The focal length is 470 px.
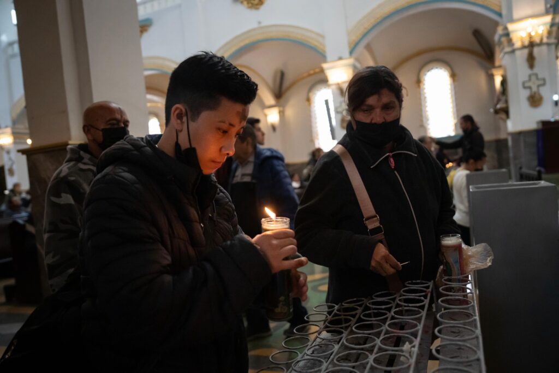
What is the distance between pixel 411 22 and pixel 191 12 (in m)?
6.99

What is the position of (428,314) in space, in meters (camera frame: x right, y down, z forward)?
(0.53, 0.46, 1.66)

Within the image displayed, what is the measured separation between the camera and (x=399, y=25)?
15086 mm

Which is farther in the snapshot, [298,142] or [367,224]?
[298,142]

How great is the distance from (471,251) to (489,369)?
1164 mm

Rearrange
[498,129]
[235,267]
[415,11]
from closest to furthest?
[235,267]
[415,11]
[498,129]

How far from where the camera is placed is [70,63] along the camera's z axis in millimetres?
3934

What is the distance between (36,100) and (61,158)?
575 millimetres

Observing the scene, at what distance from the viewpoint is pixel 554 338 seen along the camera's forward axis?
259 centimetres

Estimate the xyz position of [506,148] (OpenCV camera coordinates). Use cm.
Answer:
(789, -131, 1628)

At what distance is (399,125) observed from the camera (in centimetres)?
222

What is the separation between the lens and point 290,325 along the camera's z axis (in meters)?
4.37

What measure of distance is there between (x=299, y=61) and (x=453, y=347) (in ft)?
55.4

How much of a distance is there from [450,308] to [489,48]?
53.6ft

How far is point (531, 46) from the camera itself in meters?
10.1

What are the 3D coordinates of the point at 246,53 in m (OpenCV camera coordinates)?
(-1.05, -4.20, 14.82)

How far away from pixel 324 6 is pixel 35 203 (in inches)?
411

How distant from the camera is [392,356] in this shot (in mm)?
1305

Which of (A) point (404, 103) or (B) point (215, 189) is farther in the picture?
(A) point (404, 103)

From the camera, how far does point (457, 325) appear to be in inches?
50.5

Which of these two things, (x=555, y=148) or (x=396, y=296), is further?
(x=555, y=148)

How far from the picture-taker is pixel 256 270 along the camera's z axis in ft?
3.82

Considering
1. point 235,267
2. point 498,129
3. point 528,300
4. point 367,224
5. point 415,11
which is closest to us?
point 235,267
